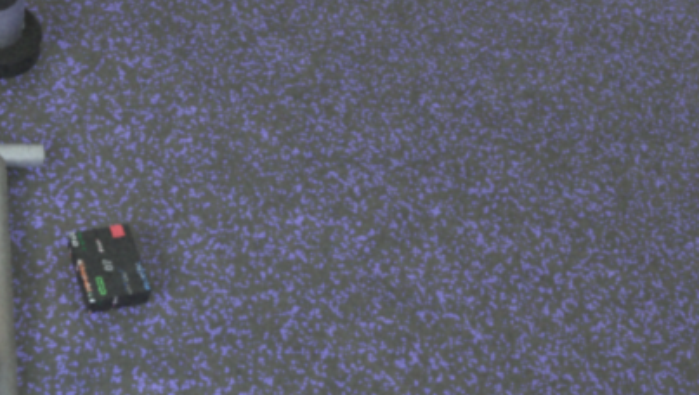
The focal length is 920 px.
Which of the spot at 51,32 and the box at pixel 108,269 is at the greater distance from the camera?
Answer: the spot at 51,32
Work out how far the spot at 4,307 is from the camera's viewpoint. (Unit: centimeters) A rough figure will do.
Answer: 89 centimetres
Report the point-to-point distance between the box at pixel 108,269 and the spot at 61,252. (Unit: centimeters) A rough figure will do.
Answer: 7 centimetres
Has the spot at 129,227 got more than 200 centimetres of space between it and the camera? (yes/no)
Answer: no
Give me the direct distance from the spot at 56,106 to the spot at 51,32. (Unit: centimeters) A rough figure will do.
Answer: 13 centimetres
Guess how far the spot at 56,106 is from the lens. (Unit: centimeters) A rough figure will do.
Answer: 110 centimetres
